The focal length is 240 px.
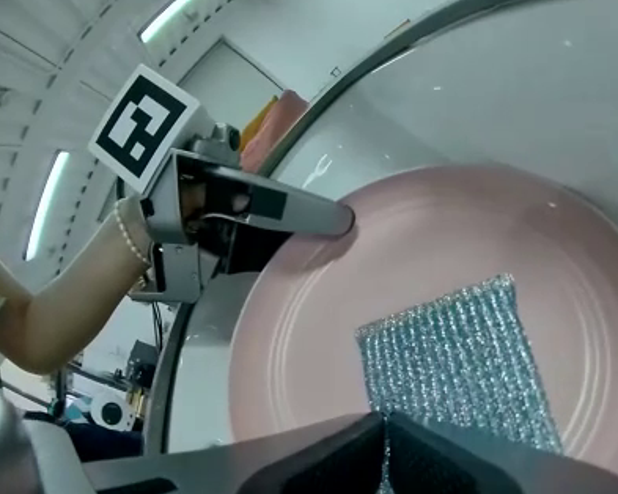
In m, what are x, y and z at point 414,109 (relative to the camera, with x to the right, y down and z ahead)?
(0.075, -0.114, 0.172)

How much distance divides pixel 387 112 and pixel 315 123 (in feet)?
0.308

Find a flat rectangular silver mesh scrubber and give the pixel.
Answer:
[455, 361]

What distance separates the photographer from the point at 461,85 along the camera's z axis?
12.7 cm

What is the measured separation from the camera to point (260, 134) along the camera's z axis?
1165 mm

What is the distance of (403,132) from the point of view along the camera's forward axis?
0.190 metres

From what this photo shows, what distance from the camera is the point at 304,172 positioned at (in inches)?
10.53

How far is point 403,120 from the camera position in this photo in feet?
0.614

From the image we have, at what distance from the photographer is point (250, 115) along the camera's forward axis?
4.070m

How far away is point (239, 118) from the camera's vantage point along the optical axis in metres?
4.039

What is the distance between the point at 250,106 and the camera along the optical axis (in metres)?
4.026

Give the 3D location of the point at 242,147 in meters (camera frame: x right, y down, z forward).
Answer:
(-0.343, -0.502, 1.248)
